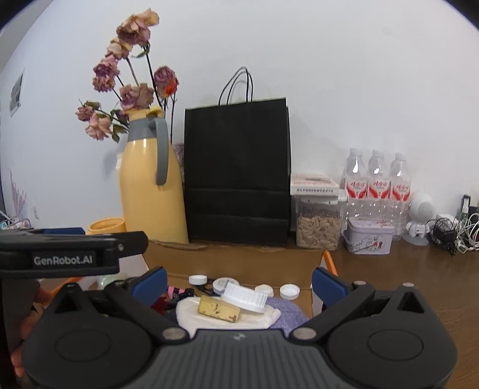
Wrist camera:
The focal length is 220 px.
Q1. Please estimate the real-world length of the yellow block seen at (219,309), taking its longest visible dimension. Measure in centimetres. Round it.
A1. 3 centimeters

